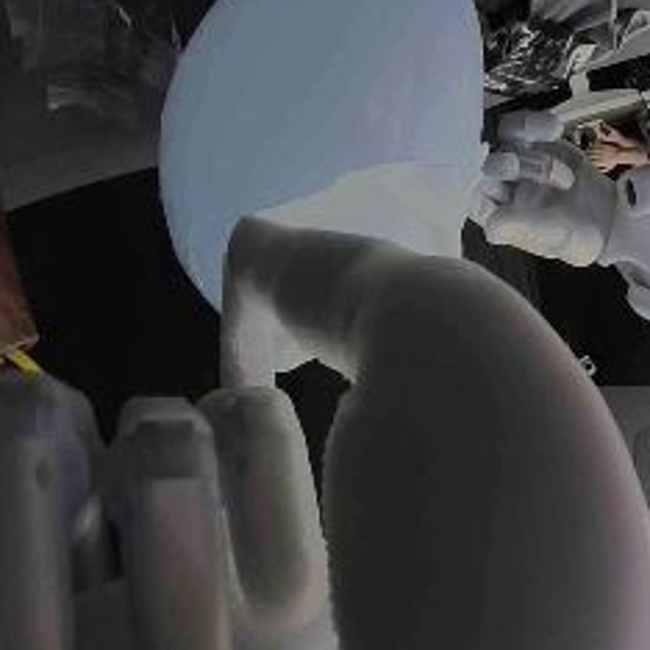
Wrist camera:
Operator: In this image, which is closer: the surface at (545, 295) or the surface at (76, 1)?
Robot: surface at (76, 1)
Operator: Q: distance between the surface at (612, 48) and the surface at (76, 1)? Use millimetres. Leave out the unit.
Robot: 498
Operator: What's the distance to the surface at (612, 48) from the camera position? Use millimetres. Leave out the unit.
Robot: 315
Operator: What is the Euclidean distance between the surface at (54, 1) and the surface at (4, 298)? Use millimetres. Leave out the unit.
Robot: 143
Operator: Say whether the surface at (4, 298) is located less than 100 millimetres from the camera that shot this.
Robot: no
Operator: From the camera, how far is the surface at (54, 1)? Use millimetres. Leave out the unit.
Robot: 122
